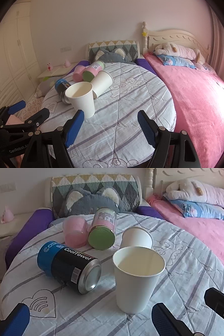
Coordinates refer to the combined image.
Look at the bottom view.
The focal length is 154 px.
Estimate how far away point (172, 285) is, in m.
0.26
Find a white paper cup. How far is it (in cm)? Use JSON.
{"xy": [138, 279], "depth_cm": 17.3}
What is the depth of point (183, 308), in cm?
22.0
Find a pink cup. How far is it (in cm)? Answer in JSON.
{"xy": [74, 229], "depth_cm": 35.6}
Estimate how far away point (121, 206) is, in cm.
100.5
